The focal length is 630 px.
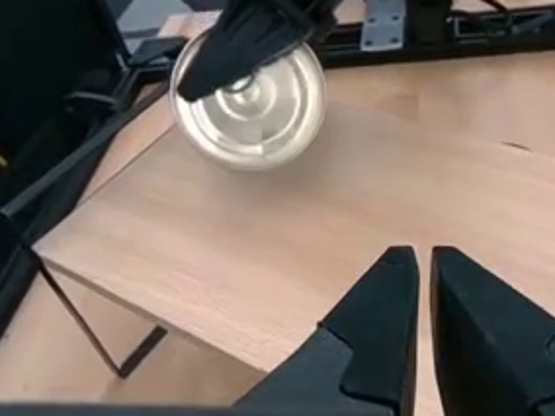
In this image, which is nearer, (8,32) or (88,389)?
(88,389)

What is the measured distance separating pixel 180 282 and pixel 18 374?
254 mm

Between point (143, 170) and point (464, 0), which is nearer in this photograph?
point (143, 170)

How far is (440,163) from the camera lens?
382 mm

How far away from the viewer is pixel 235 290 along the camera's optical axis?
35.2cm

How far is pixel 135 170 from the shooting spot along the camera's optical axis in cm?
45.0

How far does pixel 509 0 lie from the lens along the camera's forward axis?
789mm

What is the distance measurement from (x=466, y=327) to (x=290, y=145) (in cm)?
29.1

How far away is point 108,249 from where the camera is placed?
40.0 cm

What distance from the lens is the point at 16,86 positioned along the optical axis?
5.907 feet

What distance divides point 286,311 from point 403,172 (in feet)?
0.38

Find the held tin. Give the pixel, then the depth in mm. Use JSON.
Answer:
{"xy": [253, 106], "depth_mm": 373}

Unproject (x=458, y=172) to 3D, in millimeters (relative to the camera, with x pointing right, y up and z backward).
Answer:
(109, 21, -372)

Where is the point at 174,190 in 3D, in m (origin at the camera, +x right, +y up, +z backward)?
(-0.065, 0.012, -0.425)

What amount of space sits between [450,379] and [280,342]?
23.2 cm

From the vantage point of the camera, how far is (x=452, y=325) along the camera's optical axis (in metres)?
0.09

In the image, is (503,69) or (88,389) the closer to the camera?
(88,389)

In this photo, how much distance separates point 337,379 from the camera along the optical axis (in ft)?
0.21
